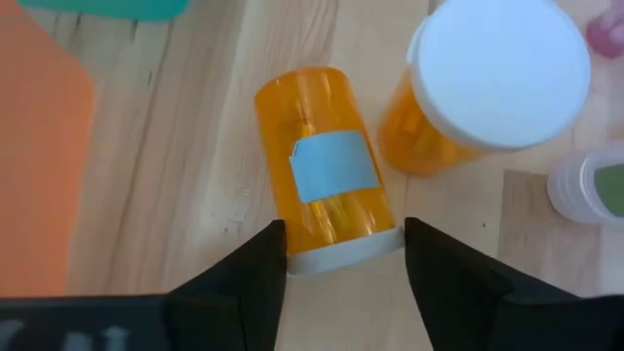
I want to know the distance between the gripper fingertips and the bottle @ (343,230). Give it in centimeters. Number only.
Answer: 1
